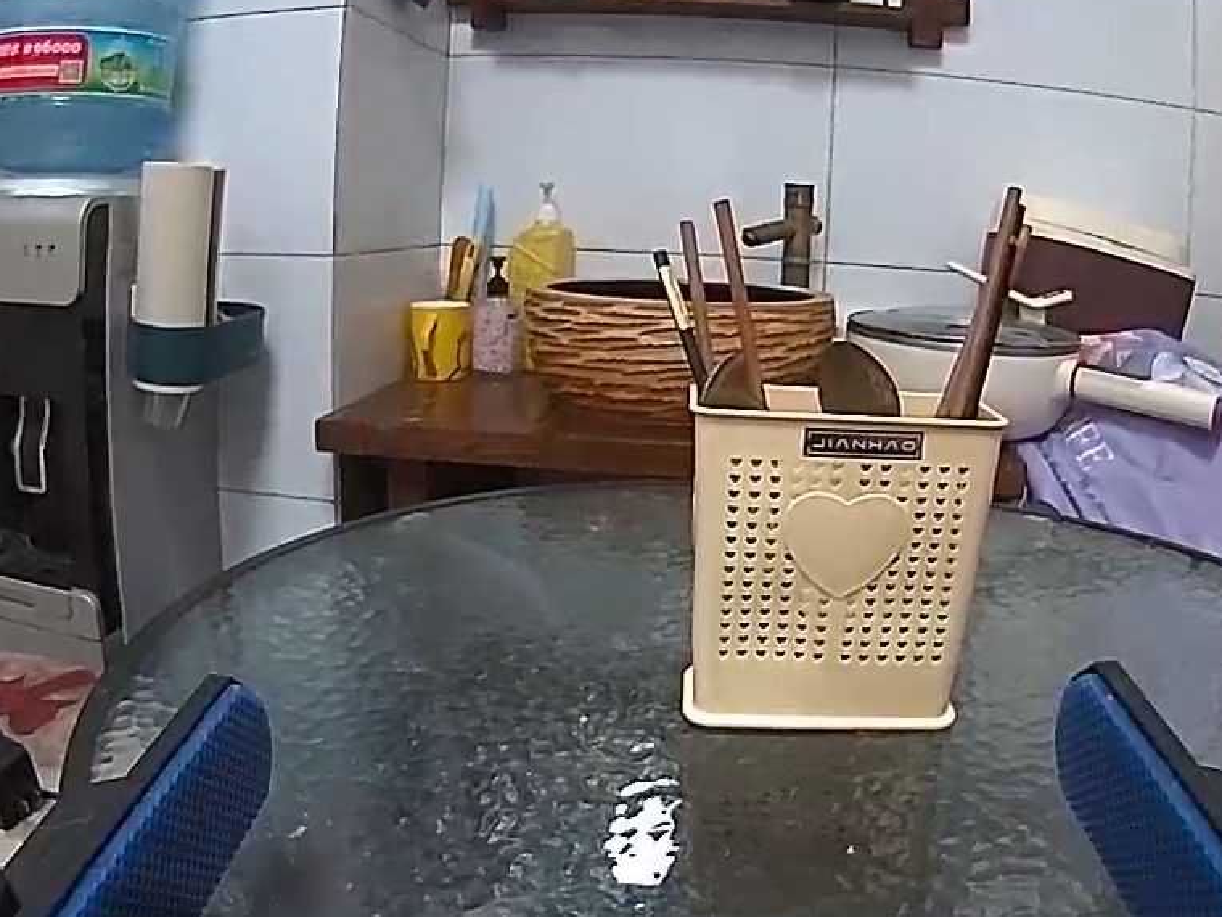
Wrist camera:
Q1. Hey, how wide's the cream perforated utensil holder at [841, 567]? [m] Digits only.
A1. 0.130

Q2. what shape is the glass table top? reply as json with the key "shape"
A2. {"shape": "round"}

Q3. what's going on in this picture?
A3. a gripper with blue pads faces a cream holder full of wooden utensils on a round glass table, with a sink basin, a lidded pot and a water dispenser behind it.

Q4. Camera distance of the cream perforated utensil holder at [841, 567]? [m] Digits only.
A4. 0.436

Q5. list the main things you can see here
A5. utensil holder, wooden utensils, glass table, basin, faucet, pot, yellow cup, soap bottles, water dispenser

